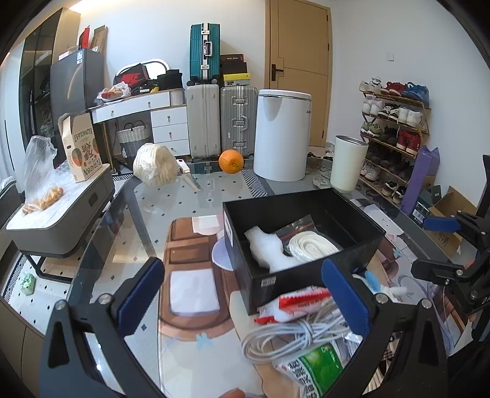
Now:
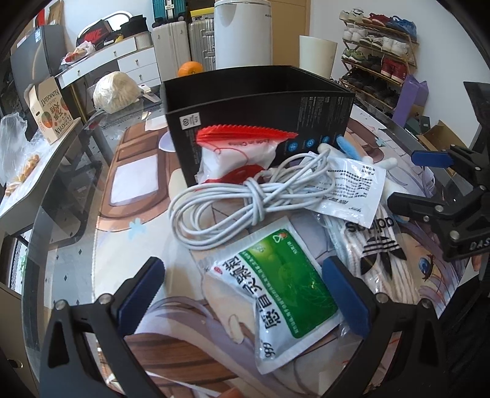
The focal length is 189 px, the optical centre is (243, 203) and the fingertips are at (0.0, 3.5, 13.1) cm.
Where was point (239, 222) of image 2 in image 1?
[295, 347]
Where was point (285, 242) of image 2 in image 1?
[328, 352]
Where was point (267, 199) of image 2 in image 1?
[315, 335]
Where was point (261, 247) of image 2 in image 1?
[313, 355]
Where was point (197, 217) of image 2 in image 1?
[263, 345]
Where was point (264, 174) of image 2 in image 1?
[312, 315]
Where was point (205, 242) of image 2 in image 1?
[268, 359]
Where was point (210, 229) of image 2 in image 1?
[273, 353]
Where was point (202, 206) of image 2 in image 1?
[268, 338]
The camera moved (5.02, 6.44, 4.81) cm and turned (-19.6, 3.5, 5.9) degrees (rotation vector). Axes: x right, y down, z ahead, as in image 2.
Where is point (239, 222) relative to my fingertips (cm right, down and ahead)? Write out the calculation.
Match in image 1: (295, 347)
Lens distortion: too large to triangulate
Estimated depth ~ 12.1 cm
Right of the camera = (x - centre x) * depth / focal length = (239 - 243) * 12.1 / 189 = -0.3 cm
Down from the camera = (y - centre y) * depth / focal length = (222 - 203) * 12.1 / 189 = 1.2 cm
From the fingertips = (right, down, depth) - fingertips = (-0.3, 1.2, 12.1) - (0.0, 3.5, 13.1) = (-0.3, -2.3, -1.0) cm
Is that point where the fingertips would close? no
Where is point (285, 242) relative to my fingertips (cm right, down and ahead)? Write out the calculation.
Match in image 1: (328, 352)
Lens distortion: too large to triangulate
Estimated depth ~ 11.7 cm
Right of the camera = (x - centre x) * depth / focal length = (285 - 243) * 11.7 / 189 = 2.6 cm
Down from the camera = (y - centre y) * depth / focal length = (242 - 203) * 11.7 / 189 = 2.4 cm
From the fingertips = (right, down, depth) - fingertips = (2.6, 2.4, 11.7) - (0.0, 3.5, 13.1) = (2.6, -1.1, -1.4) cm
Is that point where the fingertips would close? maybe
